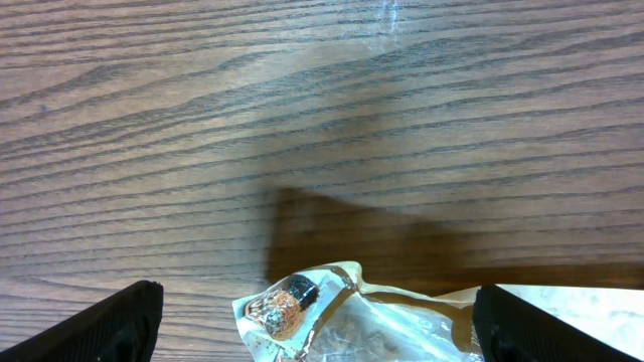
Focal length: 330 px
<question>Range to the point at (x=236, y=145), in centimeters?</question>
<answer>16.3</answer>
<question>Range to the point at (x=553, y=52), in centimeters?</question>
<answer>13.7</answer>
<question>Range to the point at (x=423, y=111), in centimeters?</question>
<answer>15.0</answer>
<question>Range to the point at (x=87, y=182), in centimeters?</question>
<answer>17.8</answer>
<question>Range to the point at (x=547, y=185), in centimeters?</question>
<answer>15.3</answer>
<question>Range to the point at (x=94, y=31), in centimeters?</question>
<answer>15.5</answer>
